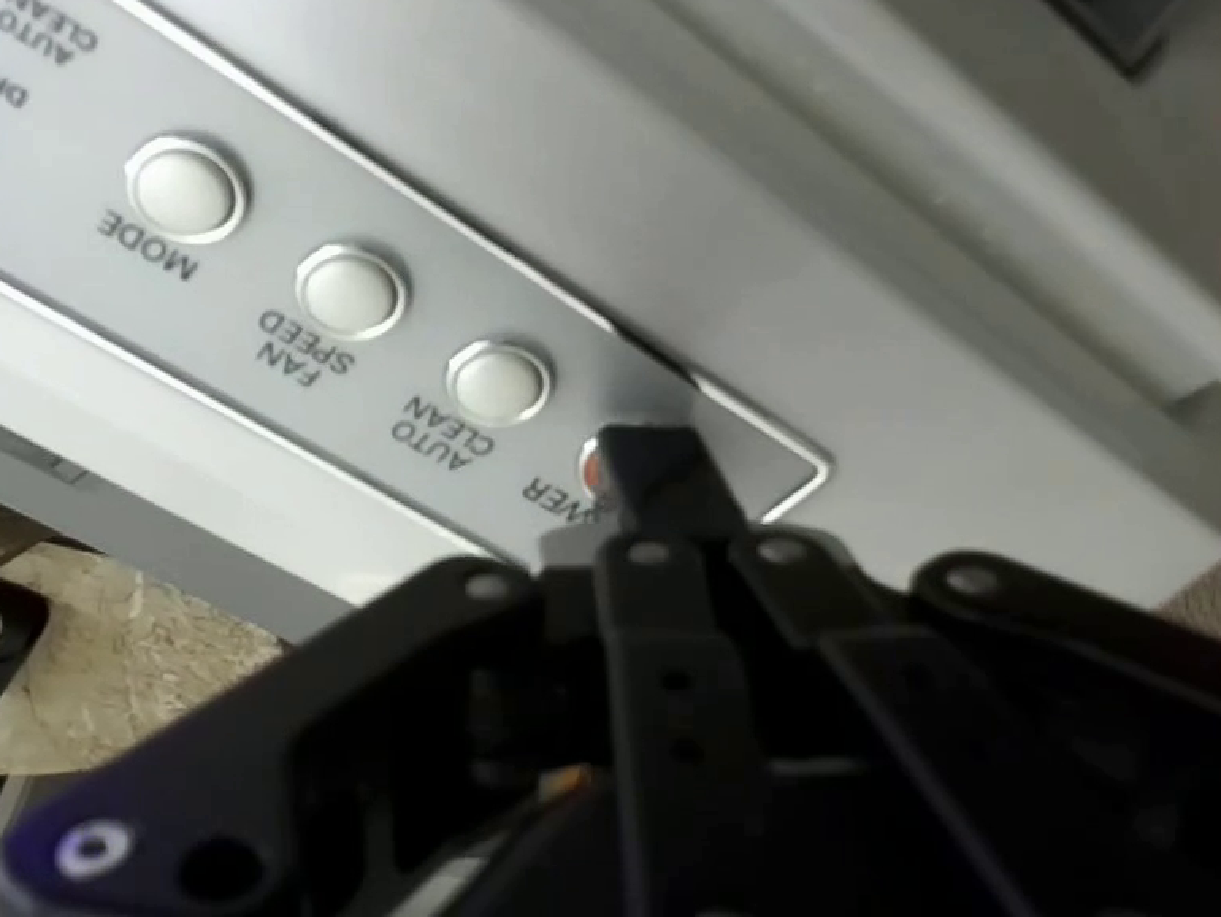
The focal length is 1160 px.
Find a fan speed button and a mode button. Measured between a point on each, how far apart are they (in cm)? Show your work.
Fan speed button: pixel (349, 295), depth ≈ 16.5 cm
Mode button: pixel (186, 189), depth ≈ 15.6 cm
Difference across the image ≈ 2.5 cm
Depth difference = 16.5 − 15.6 = 0.9 cm
Straight-line distance = √(difference across the image² + depth difference²) = √(2.5² + 0.9²) = 2.7 cm
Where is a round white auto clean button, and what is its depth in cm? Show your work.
Pixel: (498, 383)
Edge pixels: (446, 384), (551, 384)
Span in the image = 551 − 446 = 105 px
Actual span ≈ 1.6 cm
Distance from the camera = focal length × actual span ÷ span in the image = 1160 × 1.6 ÷ 105 = 17.7 cm
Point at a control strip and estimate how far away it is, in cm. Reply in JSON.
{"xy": [59, 154], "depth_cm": 15.6}
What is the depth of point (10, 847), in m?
0.084
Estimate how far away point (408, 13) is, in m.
0.145
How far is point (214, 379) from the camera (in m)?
0.177
